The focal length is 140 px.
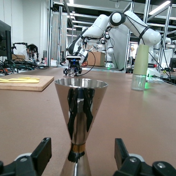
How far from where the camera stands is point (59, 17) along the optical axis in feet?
6.83

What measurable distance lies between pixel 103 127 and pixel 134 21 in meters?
0.93

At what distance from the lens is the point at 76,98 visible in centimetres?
10.6

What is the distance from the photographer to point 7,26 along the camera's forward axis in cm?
134.9

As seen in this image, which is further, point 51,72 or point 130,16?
point 51,72

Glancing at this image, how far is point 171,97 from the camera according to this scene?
63.2 centimetres

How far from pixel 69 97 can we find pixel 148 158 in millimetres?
173

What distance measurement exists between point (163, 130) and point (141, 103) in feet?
0.66

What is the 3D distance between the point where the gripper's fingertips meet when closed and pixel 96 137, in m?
0.10

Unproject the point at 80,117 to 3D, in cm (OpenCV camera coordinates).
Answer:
(-0.6, 2.4, 11.5)

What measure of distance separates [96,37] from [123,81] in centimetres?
43.3

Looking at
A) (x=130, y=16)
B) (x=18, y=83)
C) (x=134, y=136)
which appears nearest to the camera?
(x=134, y=136)

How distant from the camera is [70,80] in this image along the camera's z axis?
0.14 meters

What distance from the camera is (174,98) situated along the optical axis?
612mm

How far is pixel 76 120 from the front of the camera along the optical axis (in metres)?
0.11

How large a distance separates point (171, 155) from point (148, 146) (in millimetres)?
35

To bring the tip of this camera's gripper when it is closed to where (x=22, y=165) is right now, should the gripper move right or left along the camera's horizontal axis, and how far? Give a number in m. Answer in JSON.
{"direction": "left", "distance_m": 0.042}

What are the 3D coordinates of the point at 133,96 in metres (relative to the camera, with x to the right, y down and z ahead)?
(0.190, 0.038, 0.586)

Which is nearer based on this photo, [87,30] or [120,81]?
[120,81]

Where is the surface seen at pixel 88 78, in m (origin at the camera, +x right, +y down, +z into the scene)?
(0.005, -0.073, 1.080)

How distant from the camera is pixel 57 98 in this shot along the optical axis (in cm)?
48.0

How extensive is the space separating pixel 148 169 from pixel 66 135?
17.3 cm

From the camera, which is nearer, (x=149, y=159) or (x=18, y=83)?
(x=149, y=159)

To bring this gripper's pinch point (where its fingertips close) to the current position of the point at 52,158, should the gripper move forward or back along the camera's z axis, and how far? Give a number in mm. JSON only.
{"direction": "forward", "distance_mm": 28}

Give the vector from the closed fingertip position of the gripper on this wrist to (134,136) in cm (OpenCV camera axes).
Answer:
(9.4, 2.8, 10.3)

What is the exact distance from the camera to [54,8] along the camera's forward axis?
1.73 metres

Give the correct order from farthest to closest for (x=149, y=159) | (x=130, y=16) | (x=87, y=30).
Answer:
1. (x=87, y=30)
2. (x=130, y=16)
3. (x=149, y=159)
